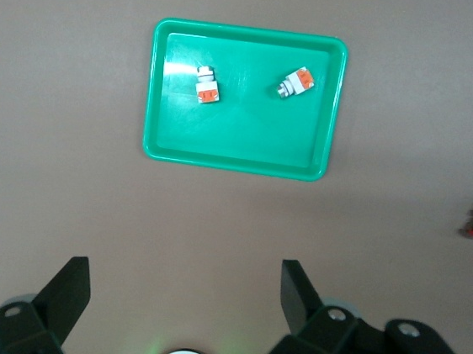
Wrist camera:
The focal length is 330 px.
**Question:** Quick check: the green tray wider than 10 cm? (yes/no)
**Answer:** yes

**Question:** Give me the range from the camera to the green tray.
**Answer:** 61.1 cm

